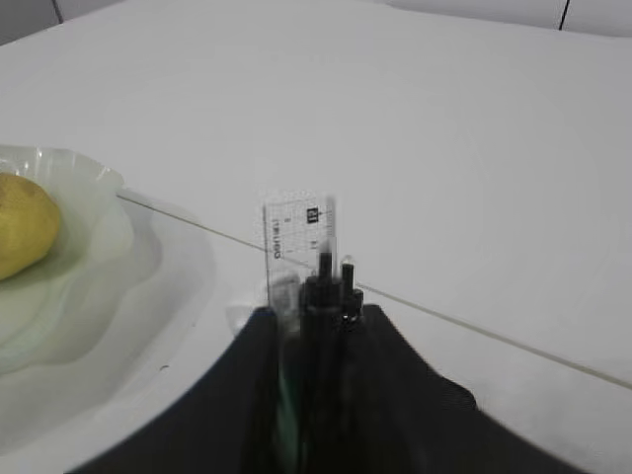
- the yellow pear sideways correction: left 7.0 inches
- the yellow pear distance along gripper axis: 7.4 inches
